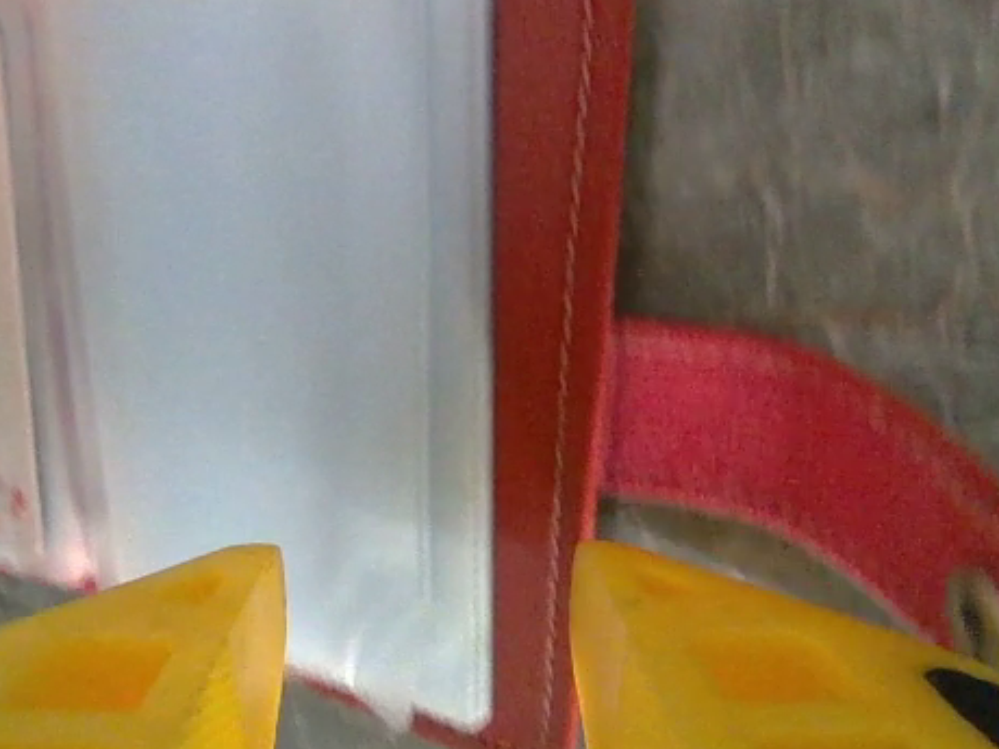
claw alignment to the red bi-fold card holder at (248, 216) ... Left 2 cm, up 3 cm
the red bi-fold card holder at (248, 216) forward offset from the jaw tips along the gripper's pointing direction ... 3 cm
